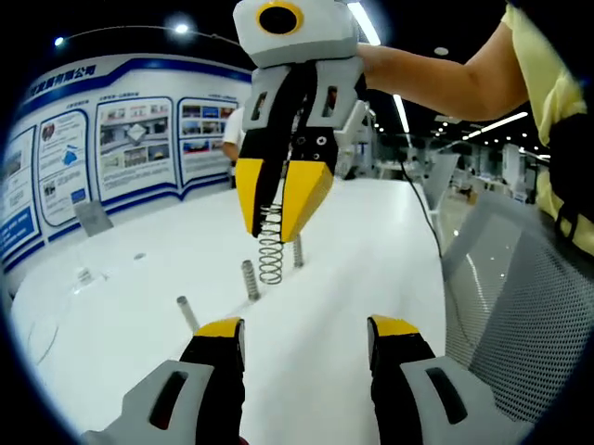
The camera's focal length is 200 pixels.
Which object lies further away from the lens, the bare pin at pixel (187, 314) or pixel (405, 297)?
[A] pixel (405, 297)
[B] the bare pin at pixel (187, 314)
A
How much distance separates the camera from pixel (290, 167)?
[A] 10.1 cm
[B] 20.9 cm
A
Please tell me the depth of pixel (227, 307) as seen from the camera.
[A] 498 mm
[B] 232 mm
B
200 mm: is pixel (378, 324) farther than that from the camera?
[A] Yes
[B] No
B
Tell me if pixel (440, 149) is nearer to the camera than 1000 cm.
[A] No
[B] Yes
B
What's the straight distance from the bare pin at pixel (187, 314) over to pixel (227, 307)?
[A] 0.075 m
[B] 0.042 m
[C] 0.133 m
A
